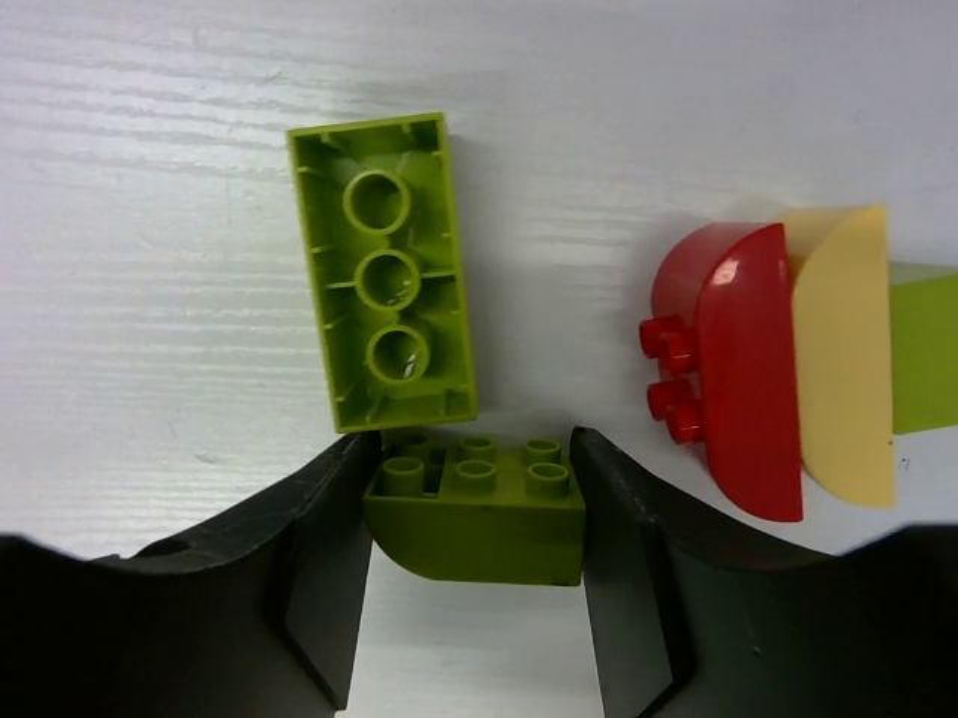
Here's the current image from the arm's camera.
Prompt: If the image is given a quarter turn counterclockwise, would the lime-green lego located at (374,180) end up above or below the green lego located at (922,287)?
Response: Below.

Prompt: Suppose someone at the camera is told the red lego located at (716,332) is rightward of the lime-green lego located at (374,180). Were they told the truth?
Response: Yes.

Prompt: To help someone find the green lego located at (922,287), should I tell them to look right of the red lego located at (716,332) in the image?
Response: Yes.

